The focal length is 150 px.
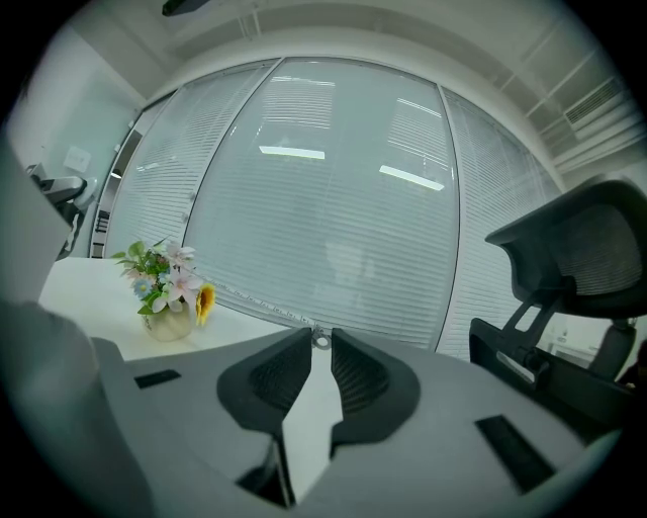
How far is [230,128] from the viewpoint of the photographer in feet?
1.767

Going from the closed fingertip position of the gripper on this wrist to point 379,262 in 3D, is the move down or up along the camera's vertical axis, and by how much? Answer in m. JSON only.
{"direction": "up", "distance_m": 0.033}

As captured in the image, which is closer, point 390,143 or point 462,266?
point 462,266

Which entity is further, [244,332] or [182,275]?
[244,332]

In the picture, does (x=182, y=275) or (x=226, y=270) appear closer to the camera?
(x=182, y=275)

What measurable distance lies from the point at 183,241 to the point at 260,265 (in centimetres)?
37.7

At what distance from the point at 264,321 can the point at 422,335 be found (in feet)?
1.831

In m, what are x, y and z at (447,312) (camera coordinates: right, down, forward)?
(0.467, 0.212, 0.467)

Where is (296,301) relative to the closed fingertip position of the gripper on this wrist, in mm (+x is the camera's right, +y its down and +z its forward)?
(-84, 97, 378)

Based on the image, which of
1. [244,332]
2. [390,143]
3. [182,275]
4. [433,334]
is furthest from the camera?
[390,143]

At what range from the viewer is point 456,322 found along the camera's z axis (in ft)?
1.490

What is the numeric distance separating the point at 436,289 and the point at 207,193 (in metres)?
0.971

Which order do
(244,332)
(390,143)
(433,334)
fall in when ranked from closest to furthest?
(244,332) < (433,334) < (390,143)

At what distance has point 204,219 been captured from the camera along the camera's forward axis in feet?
1.666

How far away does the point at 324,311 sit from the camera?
0.481 meters

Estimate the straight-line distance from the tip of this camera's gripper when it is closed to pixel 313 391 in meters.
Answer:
0.218

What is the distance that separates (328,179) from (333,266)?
1.016ft

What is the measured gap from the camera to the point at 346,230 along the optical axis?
49.8 centimetres

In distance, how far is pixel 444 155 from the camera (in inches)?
20.16

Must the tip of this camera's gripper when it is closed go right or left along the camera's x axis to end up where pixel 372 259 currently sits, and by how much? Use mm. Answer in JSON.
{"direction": "right", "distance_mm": 166}

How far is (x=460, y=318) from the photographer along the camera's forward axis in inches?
17.90

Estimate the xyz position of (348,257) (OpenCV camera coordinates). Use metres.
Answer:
(0.078, 0.003, 0.492)

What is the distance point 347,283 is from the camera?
1.595 ft

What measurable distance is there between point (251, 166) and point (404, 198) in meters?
0.606

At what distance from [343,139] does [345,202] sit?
29.0cm

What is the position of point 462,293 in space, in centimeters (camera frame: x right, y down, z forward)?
(53.5, 14.5, 46.1)

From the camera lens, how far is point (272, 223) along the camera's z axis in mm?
505
